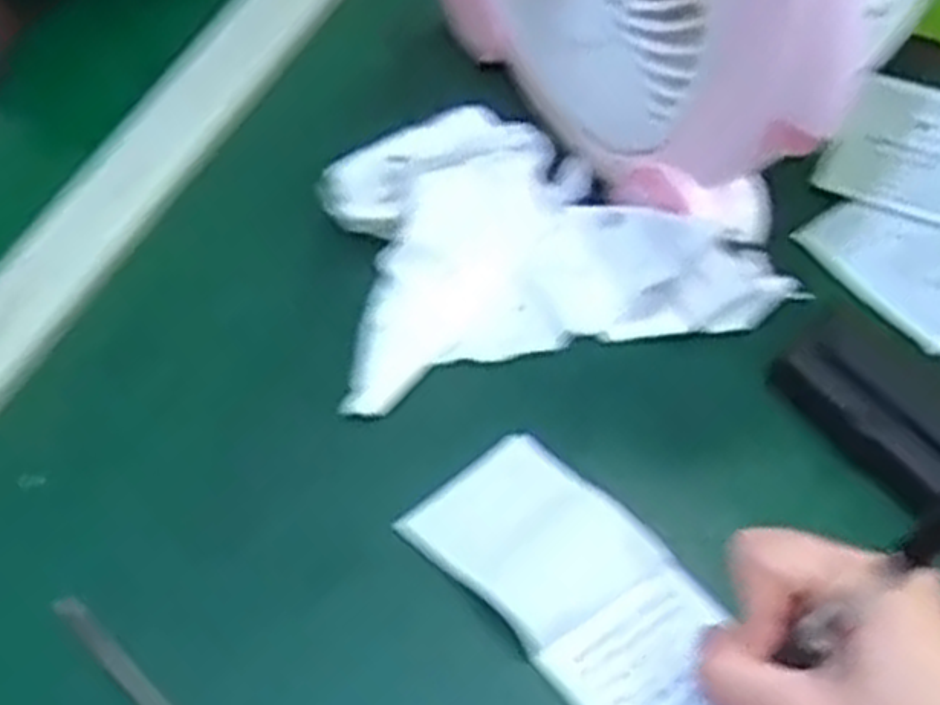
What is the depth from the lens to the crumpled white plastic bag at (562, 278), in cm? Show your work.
Opposite edges: (340, 406), (806, 296)
Physical size across the view: about 20.7 cm
Size in the image = sqrt((806 - 340)^2 + (406 - 296)^2) = 479 px
Focal length: about 1220 px
Depth = focal length * physical size / size in the image = 1220 * 20.7 / 479 = 52.7 cm
